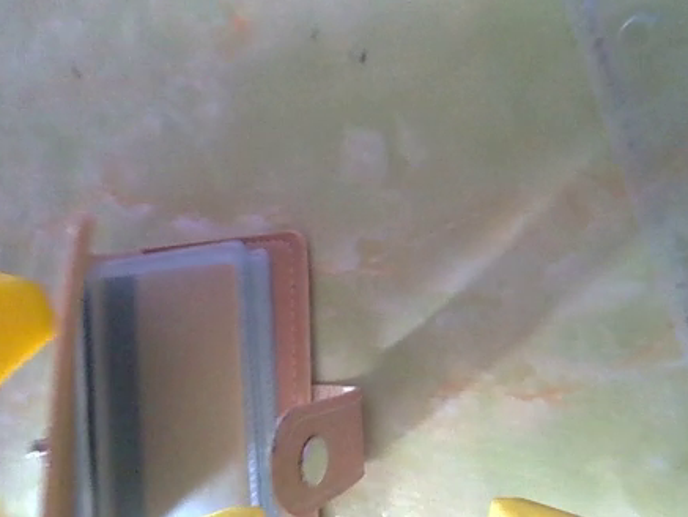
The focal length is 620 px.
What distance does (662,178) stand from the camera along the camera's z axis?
125 mm

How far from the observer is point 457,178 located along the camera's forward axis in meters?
0.146

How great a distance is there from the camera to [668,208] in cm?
12.4

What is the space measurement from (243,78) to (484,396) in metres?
0.110

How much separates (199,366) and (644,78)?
134mm

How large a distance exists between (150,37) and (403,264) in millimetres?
111

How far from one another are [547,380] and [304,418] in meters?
0.055

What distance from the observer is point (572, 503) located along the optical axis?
130 millimetres

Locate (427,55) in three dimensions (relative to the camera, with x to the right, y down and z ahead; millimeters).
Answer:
(20, -49, 151)

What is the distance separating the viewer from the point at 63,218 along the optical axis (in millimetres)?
211

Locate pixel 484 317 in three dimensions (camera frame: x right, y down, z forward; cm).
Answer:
(3.3, 1.4, 14.2)

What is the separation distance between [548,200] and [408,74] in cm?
4.7

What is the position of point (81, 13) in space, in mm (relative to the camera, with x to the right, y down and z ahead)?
(-88, -81, 211)

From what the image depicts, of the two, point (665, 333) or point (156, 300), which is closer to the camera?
point (665, 333)

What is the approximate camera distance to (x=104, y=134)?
0.667ft

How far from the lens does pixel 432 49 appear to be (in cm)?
15.1

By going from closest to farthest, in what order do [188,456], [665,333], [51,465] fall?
1. [665,333]
2. [188,456]
3. [51,465]

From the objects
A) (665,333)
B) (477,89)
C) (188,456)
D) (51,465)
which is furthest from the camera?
(51,465)

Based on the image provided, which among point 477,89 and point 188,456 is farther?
point 188,456

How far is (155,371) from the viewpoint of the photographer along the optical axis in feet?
0.593

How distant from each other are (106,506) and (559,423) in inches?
5.40

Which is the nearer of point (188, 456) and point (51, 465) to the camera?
point (188, 456)

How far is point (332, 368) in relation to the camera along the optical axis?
0.160 metres
